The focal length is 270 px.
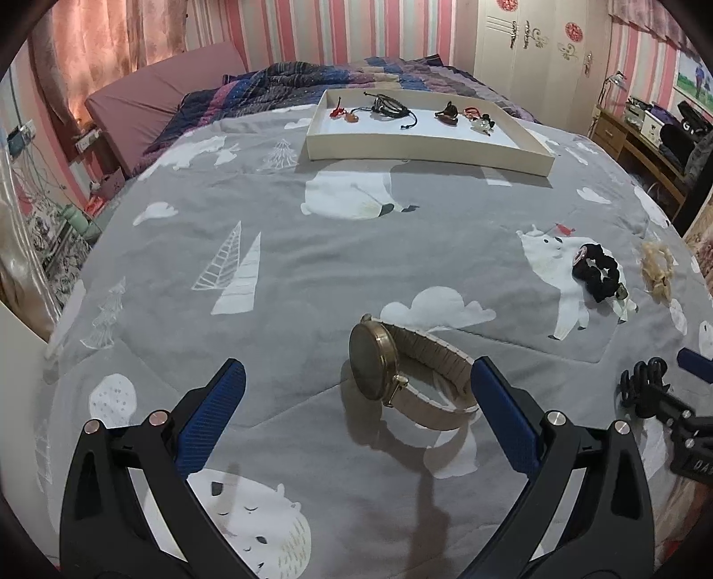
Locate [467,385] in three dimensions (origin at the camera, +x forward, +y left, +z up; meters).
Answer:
(0.141, -0.064, -0.059)

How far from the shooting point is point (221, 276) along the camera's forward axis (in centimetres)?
20.2

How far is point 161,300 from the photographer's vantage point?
188 millimetres

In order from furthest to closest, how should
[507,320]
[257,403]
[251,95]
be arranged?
[251,95] > [507,320] > [257,403]

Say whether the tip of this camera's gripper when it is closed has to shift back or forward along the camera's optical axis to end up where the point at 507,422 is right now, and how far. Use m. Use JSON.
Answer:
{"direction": "back", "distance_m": 0.057}

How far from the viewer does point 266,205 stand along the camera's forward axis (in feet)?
0.83

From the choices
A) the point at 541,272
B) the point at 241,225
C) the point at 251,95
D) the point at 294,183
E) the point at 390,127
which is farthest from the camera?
the point at 251,95

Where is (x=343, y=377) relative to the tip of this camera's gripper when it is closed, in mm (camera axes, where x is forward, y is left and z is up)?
(25, 7, -21)

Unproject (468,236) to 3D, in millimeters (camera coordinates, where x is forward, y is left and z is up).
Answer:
(223, -97, 41)

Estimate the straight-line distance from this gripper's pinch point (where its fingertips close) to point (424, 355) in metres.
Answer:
0.05

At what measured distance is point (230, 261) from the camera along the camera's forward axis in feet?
0.69

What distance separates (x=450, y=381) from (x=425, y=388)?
0.054 feet

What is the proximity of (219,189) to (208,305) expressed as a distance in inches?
6.54

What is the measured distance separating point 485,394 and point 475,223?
183 mm

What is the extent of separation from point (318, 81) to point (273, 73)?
1.326 feet

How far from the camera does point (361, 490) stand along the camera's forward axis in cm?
11.5

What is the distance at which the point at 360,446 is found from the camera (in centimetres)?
13.1

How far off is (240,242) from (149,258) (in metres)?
0.10

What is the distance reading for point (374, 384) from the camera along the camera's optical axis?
0.434 feet

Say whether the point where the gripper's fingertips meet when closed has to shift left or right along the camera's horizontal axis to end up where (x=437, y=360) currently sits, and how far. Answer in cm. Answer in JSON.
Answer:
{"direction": "right", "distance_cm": 4.8}

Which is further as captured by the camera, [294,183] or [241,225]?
[294,183]

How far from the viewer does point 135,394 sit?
141mm

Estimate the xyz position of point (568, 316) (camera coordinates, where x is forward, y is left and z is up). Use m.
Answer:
(0.172, -0.170, -0.026)

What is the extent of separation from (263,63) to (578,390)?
328.3 centimetres

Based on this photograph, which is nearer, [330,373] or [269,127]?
[330,373]

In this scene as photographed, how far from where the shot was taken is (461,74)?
1677 millimetres

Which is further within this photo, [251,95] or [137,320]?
[251,95]
